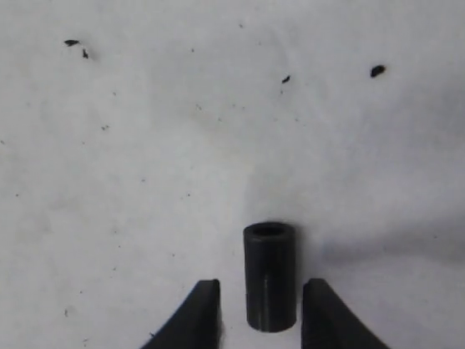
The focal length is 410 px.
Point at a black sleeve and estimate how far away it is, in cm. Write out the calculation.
Location: (270, 276)
Edge pixels: (270, 222), (270, 332)
Size in pixels = 332 - 222 = 110 px
True size ≈ 3.7 cm
Depth = focal length × true size / size in pixels = 410 × 3.7 / 110 = 13.8 cm
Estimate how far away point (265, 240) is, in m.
0.132
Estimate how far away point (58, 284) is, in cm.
18.0
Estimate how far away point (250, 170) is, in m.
0.142
